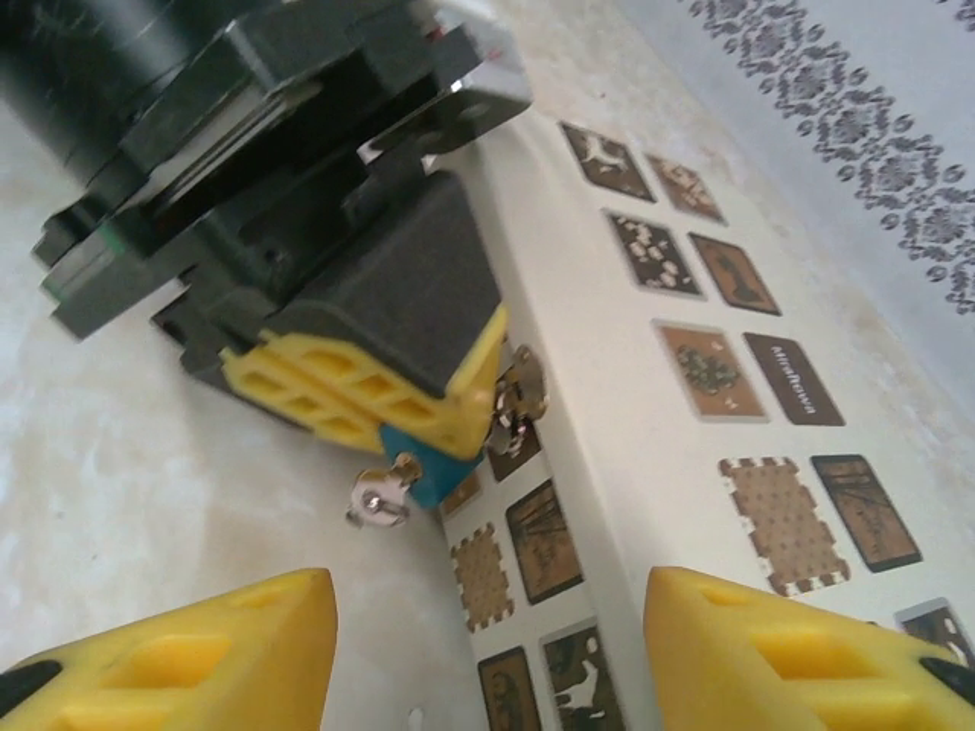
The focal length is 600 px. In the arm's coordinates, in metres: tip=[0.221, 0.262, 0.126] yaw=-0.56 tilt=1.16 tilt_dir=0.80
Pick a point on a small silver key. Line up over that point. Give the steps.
Small silver key: at (378, 495)
Spot straight below the gripper: (440, 631)
Gap right in the image ≈ -0.008 m
Gap up in the image ≈ 0.036 m
Image right, in the arm's axes = (cos(yaw), sin(yaw)) = (cos(-0.56), sin(-0.56)) = (0.847, -0.531)
Image up, in the arm's axes = (-sin(yaw), cos(yaw)) = (0.531, 0.847)
Move = gap right × image right + gap up × image up = -0.008 × (0.847, -0.531) + 0.036 × (0.531, 0.847) = (0.012, 0.035) m
Goal = tip + move = (0.221, 0.262) + (0.012, 0.035) = (0.233, 0.297) m
Distance to move = √(0.012² + 0.035²) = 0.037 m
Lined up to begin with (within 0.02 m)? 0.037 ≥ 0.02, so no
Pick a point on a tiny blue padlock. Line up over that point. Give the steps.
Tiny blue padlock: at (431, 466)
Spot straight below the gripper: (440, 631)
Gap right in the image ≈ 0.003 m
Gap up in the image ≈ 0.044 m
Image right, in the arm's axes = (cos(yaw), sin(yaw)) = (cos(-0.56), sin(-0.56)) = (0.847, -0.531)
Image up, in the arm's axes = (-sin(yaw), cos(yaw)) = (0.531, 0.847)
Move = gap right × image right + gap up × image up = 0.003 × (0.847, -0.531) + 0.044 × (0.531, 0.847) = (0.026, 0.036) m
Goal = tip + move = (0.221, 0.262) + (0.026, 0.036) = (0.247, 0.298) m
Distance to move = √(0.026² + 0.036²) = 0.044 m
Lined up to begin with (within 0.02 m)? 0.044 ≥ 0.02, so no
